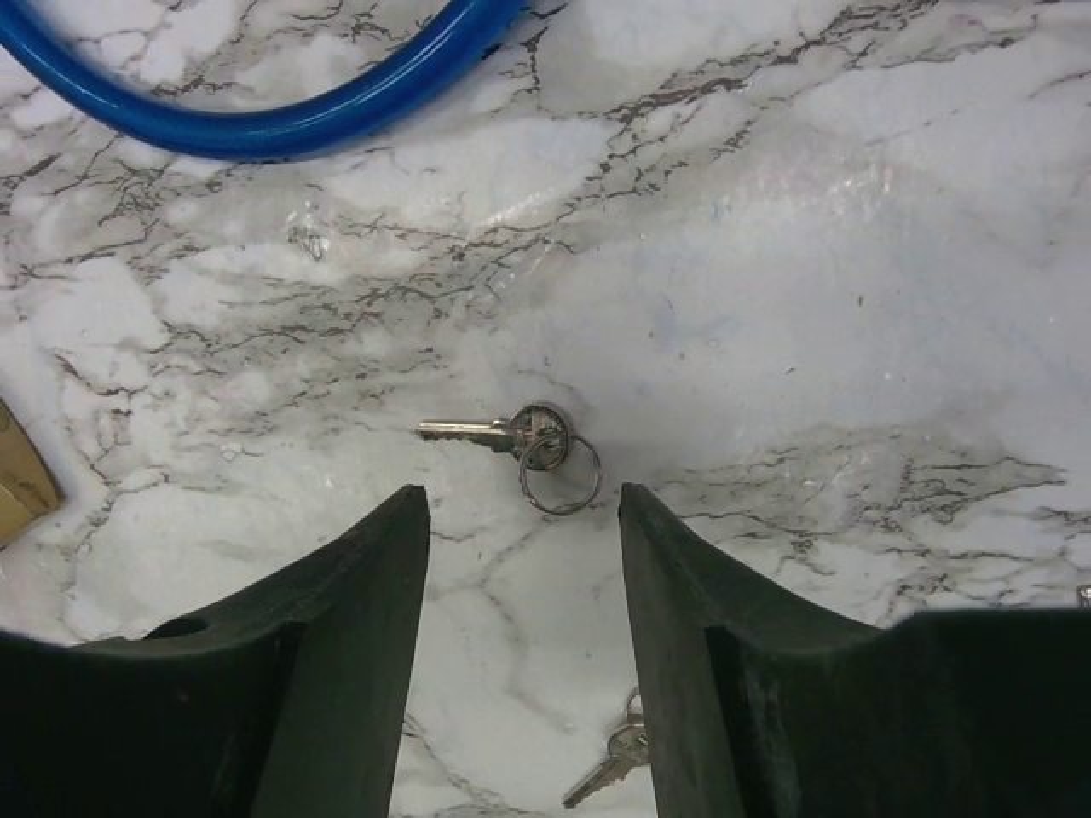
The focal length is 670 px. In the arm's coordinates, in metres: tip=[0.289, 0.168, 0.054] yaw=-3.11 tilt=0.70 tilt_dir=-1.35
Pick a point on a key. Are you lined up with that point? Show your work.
Key: at (502, 435)
Spot straight below the gripper: (551, 456)
Offset right in the picture: about -0.014 m
Offset up in the picture: about 0.005 m
Picture right, in the arm's axes = (cos(yaw), sin(yaw)) = (cos(-3.11), sin(-3.11)) = (-1.000, -0.032)
Picture up, in the arm's axes = (-sin(yaw), cos(yaw)) = (0.032, -1.000)
Move = offset right * picture right + offset up * picture up = -0.014 * (-1.000, -0.032) + 0.005 * (0.032, -1.000) = (0.014, -0.005) m
Target = tip + move = (0.289, 0.168) + (0.014, -0.005) = (0.303, 0.163) m
Distance to move = sqrt(0.014^2 + (-0.005)^2) = 0.015 m
Lined up (within 0.02 m)? 0.015 < 0.02, so yes
